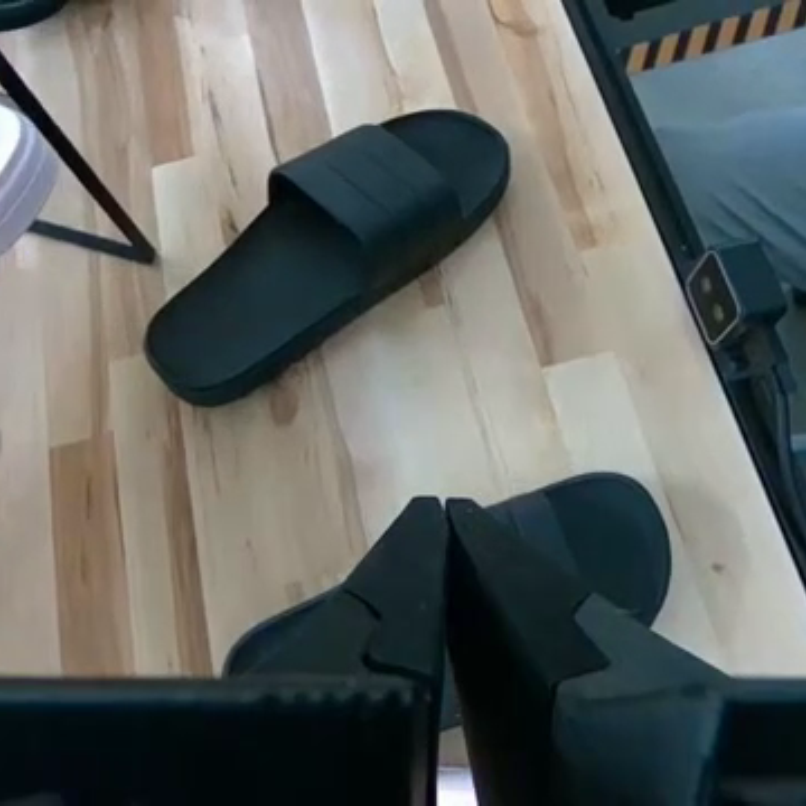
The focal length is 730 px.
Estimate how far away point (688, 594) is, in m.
0.382
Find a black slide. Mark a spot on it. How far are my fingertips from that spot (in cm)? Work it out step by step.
Where the fingertips would meet: at (455, 536), depth ≈ 11.0 cm
Black slide: at (386, 198), depth ≈ 41.9 cm
Forward = object depth - fingertip depth = 41.9 - 11.0 = 30.9 cm
Right of the fingertips ≈ -1.1 cm
Down from the fingertips ≈ -14.1 cm
Straight-line distance = √(forward² + right² + down²) = √(30.9² + (-1.1)² + (-14.1)²) = 34.0 cm
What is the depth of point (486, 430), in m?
0.426
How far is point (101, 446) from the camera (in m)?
0.454
